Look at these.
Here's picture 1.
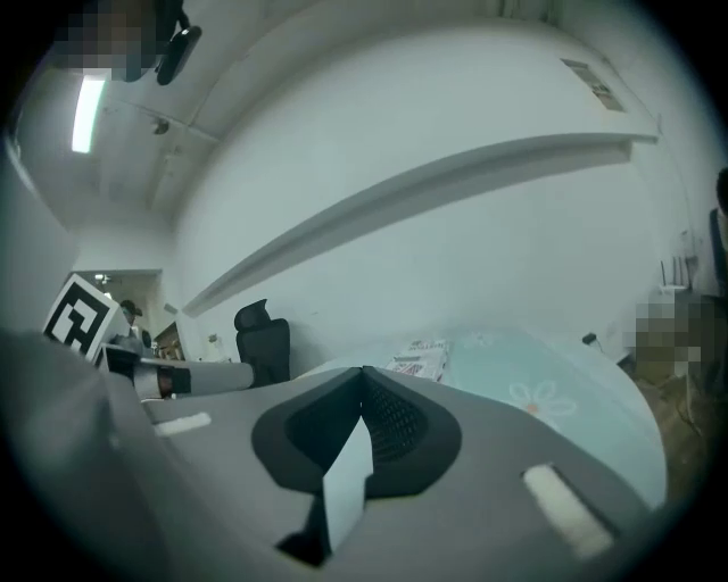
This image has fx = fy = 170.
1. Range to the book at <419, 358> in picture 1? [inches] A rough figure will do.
about 20 inches
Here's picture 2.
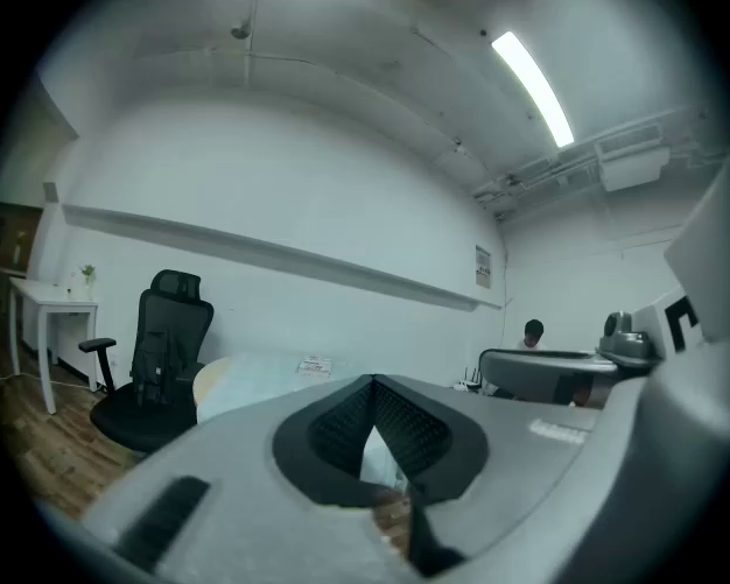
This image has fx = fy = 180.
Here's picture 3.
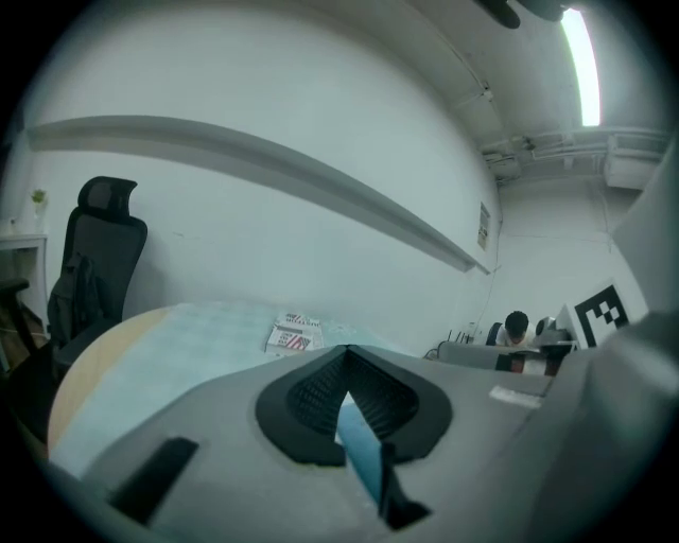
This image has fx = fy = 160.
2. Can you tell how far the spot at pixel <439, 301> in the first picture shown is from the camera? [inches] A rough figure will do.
about 32 inches
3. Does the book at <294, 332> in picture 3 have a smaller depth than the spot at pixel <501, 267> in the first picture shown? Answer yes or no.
yes
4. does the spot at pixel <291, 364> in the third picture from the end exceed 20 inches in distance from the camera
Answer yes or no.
yes
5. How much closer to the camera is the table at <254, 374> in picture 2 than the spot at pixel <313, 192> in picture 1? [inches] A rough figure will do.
7 inches
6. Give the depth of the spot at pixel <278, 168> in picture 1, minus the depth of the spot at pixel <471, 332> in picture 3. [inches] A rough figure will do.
-44 inches
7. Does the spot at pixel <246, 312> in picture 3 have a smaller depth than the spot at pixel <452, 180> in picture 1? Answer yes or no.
yes
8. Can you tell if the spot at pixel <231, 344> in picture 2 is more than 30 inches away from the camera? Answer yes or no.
yes
